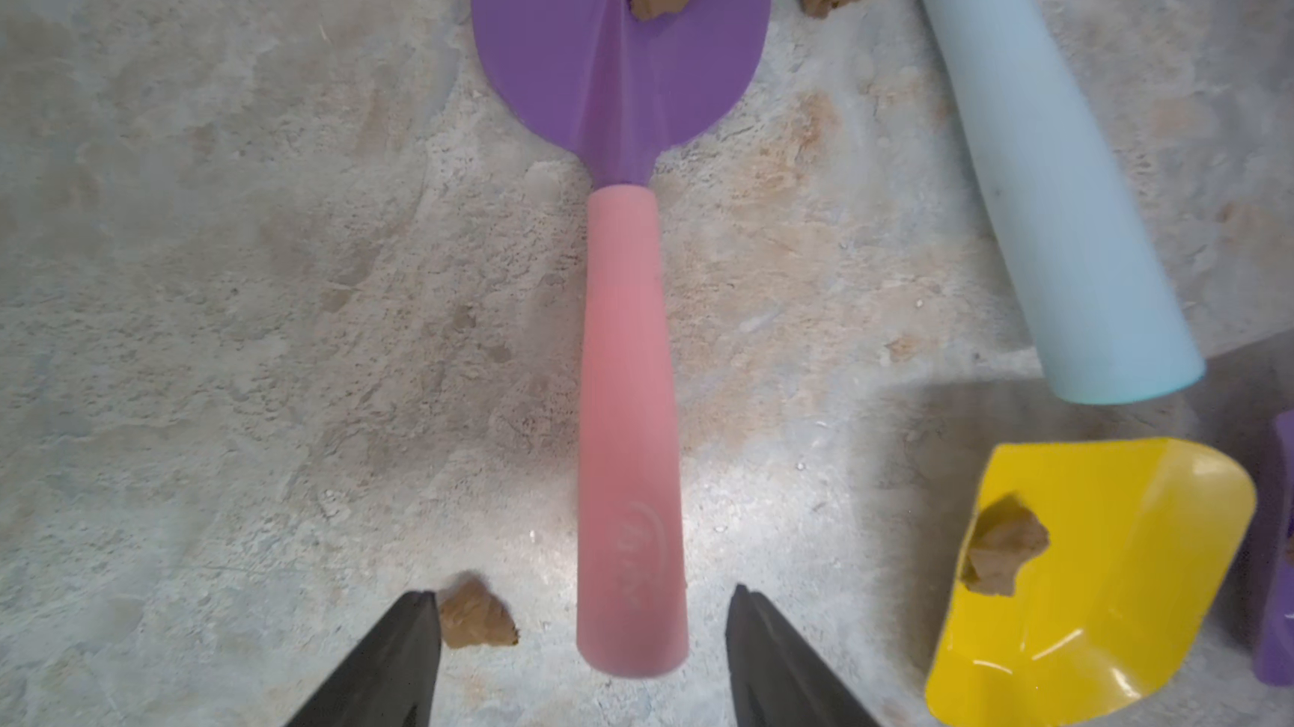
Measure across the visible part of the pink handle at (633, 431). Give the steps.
Actual size ≈ 2.1 cm
Opposite edges: (579, 431), (677, 431)
Size in pixels = 677 − 579 = 98 px
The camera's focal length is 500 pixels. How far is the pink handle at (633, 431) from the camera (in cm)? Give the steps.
Distance from the camera = focal length × actual size ÷ size in pixels = 500 × 2.1 ÷ 98 = 10.7 cm
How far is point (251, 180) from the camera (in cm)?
12.8
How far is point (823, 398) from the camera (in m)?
0.136
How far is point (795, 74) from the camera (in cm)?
12.6
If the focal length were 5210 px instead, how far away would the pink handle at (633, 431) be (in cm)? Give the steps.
Distance from the camera = focal length × actual size ÷ size in pixels = 5210 × 2.1 ÷ 98 = 111.6 cm
